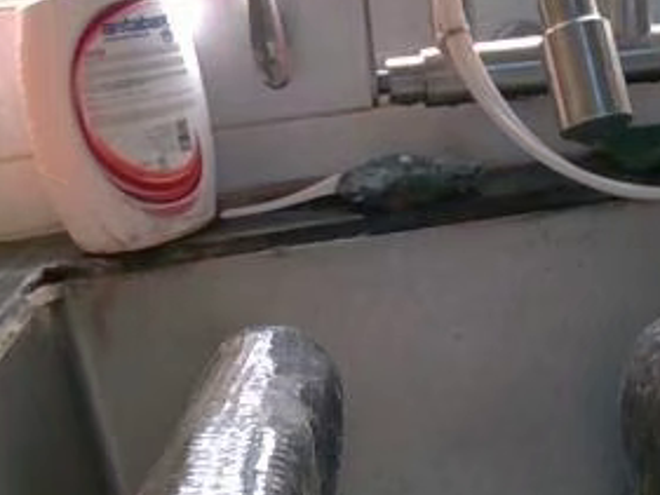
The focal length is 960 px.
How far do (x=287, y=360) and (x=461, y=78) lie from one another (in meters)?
0.398

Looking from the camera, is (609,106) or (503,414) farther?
(503,414)

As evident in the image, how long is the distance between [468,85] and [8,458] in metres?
0.275

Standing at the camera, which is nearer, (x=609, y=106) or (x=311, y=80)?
(x=609, y=106)

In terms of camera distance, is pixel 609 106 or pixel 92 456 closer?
pixel 609 106

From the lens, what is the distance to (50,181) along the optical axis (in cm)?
48.9

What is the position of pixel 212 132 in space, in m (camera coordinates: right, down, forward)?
(-0.066, -0.065, 0.545)

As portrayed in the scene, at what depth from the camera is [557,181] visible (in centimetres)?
49.5

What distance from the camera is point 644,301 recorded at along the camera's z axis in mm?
505

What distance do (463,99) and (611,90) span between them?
0.694 ft

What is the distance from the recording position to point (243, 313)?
1.627 ft

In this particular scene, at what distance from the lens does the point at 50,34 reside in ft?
1.532

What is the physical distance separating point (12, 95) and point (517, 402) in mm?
327

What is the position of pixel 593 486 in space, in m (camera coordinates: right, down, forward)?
(0.155, 0.141, 0.530)

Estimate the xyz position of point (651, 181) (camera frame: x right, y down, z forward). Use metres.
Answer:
(0.170, -0.035, 0.484)

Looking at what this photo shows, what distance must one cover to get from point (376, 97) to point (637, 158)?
0.142 m

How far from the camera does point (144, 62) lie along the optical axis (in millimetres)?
483

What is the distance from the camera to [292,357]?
92 millimetres

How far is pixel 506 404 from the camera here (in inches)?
20.29

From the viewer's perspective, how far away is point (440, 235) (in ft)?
1.611

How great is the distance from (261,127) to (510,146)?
0.142m
